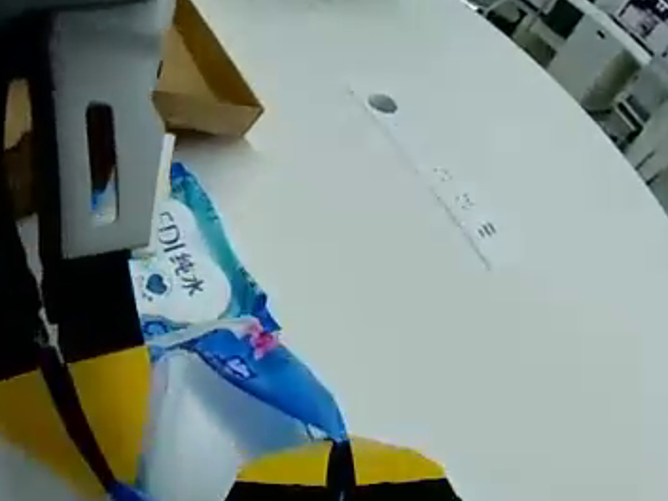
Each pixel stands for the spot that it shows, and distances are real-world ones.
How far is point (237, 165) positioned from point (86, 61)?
0.309m

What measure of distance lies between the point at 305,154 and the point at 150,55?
331 millimetres

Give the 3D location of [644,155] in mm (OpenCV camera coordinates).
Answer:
(1967, -628, 1928)

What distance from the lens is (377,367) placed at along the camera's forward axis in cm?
30.4

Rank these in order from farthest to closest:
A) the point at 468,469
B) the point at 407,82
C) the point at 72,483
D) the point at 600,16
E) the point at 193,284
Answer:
the point at 600,16, the point at 407,82, the point at 468,469, the point at 193,284, the point at 72,483

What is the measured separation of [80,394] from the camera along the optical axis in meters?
0.077

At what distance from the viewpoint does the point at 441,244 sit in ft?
1.281

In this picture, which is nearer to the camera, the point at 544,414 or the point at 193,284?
the point at 193,284

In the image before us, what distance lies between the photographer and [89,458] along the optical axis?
8.0 cm

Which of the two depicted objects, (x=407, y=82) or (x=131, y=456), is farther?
(x=407, y=82)

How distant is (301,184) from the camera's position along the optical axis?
38.1cm

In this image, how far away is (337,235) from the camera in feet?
1.187

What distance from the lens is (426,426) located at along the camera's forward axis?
288mm

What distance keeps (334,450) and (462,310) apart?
0.278 metres

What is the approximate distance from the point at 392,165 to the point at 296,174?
0.373 ft

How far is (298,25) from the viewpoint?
56.1 centimetres

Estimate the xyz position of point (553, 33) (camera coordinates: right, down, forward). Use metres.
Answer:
(2.421, -2.459, 3.481)

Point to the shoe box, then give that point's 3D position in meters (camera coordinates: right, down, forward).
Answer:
(197, 74), at (-0.155, -0.202, 0.407)

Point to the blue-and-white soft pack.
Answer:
[207, 348]
